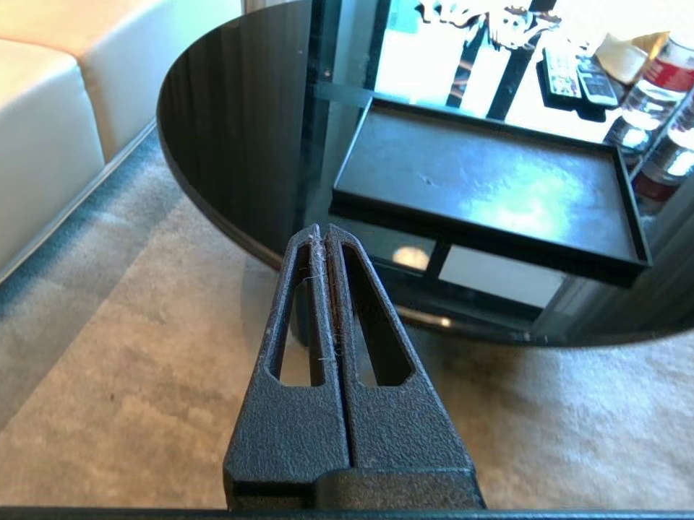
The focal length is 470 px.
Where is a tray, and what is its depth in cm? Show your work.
Position in the image: (515, 192)
Endpoints: (349, 149), (638, 221)
Apparent span = √((638 - 349)² + (221 - 149)²) = 298 px
Real span ≈ 35.9 cm
Distance = focal length × real span / apparent span = 470 × 35.9 / 298 = 56.6 cm
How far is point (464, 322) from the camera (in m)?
0.464
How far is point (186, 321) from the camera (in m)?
0.979
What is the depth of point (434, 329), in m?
0.463
